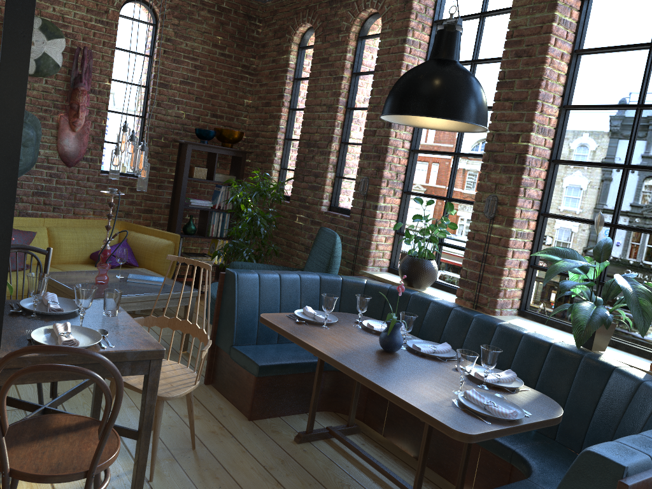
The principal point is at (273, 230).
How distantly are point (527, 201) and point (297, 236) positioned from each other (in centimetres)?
234

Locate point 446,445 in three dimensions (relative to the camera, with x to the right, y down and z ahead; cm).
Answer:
(95, 118, 307)

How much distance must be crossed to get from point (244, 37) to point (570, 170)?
152 inches

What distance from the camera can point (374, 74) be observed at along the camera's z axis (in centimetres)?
463

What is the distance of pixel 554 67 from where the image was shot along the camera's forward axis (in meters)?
3.43

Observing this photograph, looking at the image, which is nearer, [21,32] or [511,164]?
[21,32]

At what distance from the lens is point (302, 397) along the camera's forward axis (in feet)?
11.8

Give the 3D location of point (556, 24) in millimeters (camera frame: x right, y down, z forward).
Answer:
(1706, -1239, 3383)

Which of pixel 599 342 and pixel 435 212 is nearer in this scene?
pixel 599 342

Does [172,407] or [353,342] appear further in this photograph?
[172,407]

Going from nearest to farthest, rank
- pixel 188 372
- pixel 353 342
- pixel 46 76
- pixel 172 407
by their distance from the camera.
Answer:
1. pixel 188 372
2. pixel 353 342
3. pixel 172 407
4. pixel 46 76

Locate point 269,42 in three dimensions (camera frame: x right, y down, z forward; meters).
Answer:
(-0.05, -2.02, 6.07)

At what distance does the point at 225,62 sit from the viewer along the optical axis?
6.11 meters

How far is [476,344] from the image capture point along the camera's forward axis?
3.39 meters

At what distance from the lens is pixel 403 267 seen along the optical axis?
413 centimetres

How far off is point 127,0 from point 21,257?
2.72 m

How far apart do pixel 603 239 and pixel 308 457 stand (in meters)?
2.01

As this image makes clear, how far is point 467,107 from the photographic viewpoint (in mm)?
2553

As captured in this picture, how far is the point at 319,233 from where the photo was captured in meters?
4.81

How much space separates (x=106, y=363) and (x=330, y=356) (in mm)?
1331

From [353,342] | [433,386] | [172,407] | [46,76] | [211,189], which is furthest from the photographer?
[211,189]

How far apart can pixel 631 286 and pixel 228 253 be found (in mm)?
3511

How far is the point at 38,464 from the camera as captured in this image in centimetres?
185
